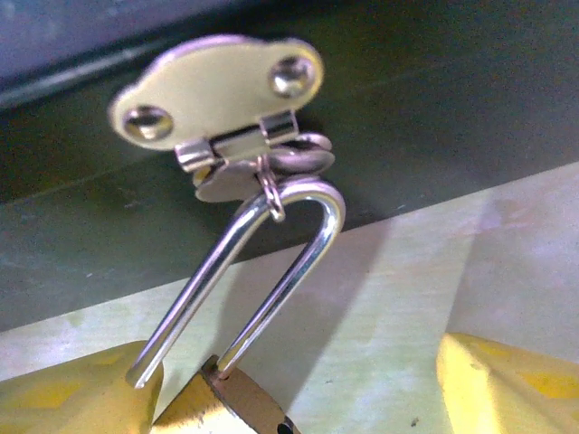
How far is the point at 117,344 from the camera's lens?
0.361 feet

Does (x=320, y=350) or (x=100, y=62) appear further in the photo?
(x=320, y=350)

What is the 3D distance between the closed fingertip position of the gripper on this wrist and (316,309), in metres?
0.015

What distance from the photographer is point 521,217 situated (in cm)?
10.3

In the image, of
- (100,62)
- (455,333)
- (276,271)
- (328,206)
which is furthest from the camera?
(276,271)

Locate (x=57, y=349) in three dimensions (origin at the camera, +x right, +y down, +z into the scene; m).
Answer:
(-0.076, 0.043, 0.113)

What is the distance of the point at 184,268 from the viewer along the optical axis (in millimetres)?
101

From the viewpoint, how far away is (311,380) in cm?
9.8

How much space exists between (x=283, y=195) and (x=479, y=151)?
0.173 ft

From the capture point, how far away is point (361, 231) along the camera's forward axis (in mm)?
109

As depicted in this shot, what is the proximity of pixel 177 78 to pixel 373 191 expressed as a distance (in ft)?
0.193

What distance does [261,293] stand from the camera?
108 millimetres

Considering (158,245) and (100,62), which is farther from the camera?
(158,245)

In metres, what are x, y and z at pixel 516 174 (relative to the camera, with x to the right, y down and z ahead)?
(0.065, -0.012, 0.102)

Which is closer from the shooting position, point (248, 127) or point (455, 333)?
point (248, 127)

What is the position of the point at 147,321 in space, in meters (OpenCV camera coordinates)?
(-0.046, 0.033, 0.111)

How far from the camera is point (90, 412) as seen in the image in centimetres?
6.4

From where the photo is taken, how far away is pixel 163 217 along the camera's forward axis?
67mm

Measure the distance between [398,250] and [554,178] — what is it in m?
0.051

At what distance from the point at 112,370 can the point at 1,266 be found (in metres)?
0.031

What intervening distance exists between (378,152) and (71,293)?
0.297 ft

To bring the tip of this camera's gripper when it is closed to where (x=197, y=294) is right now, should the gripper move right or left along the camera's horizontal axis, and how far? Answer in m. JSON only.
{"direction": "left", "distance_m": 0.018}

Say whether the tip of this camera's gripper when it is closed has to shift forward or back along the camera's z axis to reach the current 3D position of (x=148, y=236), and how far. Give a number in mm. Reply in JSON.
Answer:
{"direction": "back", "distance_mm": 19}

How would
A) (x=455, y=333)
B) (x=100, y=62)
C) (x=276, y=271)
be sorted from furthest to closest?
1. (x=276, y=271)
2. (x=455, y=333)
3. (x=100, y=62)

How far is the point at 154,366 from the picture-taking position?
3.04 inches

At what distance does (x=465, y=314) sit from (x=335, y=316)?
1.42 inches

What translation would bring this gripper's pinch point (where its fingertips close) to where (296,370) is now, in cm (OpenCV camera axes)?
(-0.1, 0.7, 0.7)
